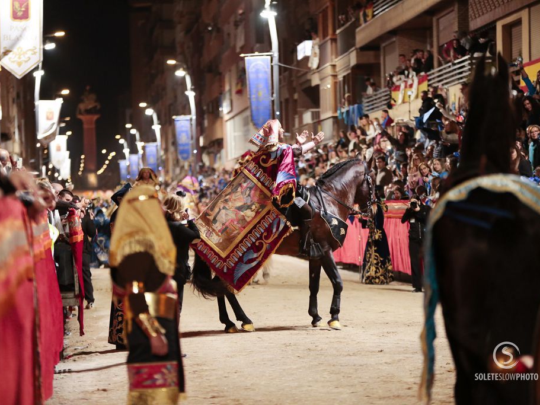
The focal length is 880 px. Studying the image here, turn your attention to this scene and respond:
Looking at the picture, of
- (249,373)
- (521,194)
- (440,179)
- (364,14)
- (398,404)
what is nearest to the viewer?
(521,194)

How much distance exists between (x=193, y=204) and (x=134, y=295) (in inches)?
758

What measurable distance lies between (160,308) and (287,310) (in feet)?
31.3

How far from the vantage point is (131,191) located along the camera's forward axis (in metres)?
5.76

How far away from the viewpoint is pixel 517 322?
4848 mm

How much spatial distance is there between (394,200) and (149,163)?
6027 cm

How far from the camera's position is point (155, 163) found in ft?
256

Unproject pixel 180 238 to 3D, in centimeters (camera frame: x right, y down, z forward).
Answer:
(-91, 37, 890)

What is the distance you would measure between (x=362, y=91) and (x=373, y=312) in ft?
81.7

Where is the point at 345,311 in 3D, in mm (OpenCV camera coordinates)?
(1251, 1802, 14649)

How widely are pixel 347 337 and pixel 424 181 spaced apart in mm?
8128

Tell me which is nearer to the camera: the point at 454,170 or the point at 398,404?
the point at 454,170

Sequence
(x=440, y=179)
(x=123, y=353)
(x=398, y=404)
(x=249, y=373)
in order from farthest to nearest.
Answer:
(x=440, y=179) > (x=123, y=353) > (x=249, y=373) > (x=398, y=404)

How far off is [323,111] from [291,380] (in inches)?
1283

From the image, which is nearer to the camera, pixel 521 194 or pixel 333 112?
pixel 521 194

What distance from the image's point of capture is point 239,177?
12.8m

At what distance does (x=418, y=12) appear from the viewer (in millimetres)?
29717

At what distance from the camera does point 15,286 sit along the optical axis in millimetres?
5338

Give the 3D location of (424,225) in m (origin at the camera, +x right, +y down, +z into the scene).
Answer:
(3.13, 0.47, 17.93)

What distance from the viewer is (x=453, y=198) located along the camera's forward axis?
506cm

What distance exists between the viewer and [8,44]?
21.6 m

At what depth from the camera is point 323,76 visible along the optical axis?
40.8 m

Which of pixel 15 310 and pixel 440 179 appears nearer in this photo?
pixel 15 310
